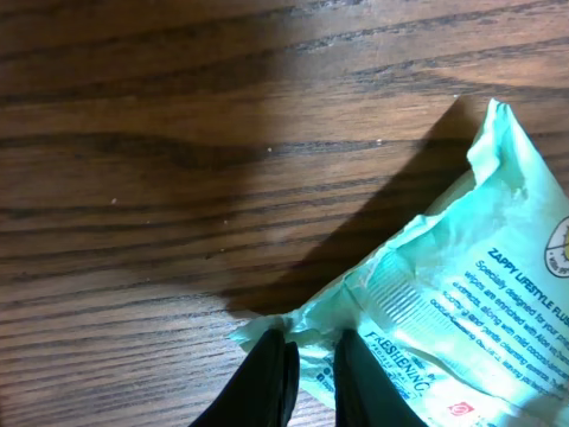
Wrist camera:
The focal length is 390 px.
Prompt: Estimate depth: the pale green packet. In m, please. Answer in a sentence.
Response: The estimated depth of the pale green packet from the camera is 0.080 metres.

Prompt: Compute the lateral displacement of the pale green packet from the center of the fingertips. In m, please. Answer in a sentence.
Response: The left/right displacement of the pale green packet relative to the tool tip is 0.039 metres right.

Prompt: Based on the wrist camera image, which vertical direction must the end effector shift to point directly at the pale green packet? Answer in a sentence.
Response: To point right at the pale green packet, the image-frame shift for the gripper is up.

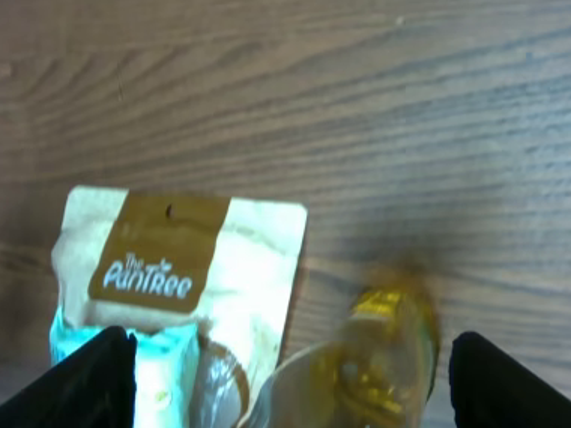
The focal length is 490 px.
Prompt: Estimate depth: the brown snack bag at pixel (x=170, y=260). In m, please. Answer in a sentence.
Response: The estimated depth of the brown snack bag from the camera is 0.259 metres.

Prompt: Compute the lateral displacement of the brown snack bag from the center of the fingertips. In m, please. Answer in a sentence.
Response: The left/right displacement of the brown snack bag relative to the tool tip is 0.072 metres left.

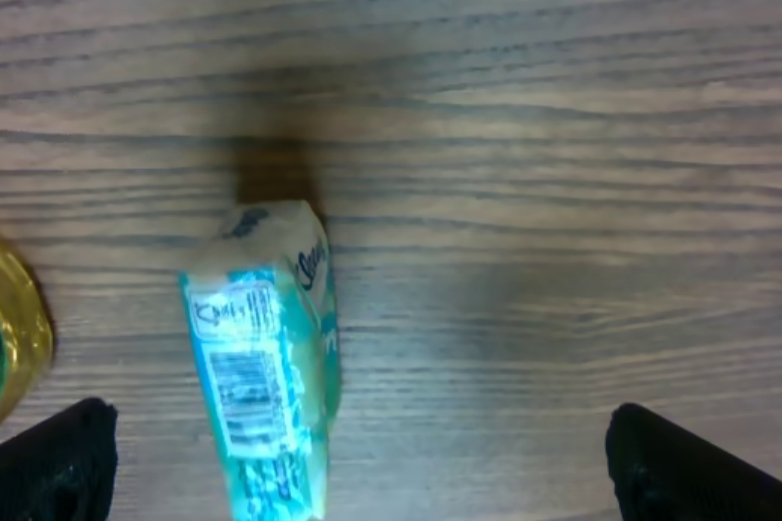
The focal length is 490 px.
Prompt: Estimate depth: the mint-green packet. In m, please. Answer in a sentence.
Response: The estimated depth of the mint-green packet from the camera is 0.098 metres.

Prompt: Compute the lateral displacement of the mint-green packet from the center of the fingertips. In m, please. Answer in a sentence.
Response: The left/right displacement of the mint-green packet relative to the tool tip is 0.023 metres left.

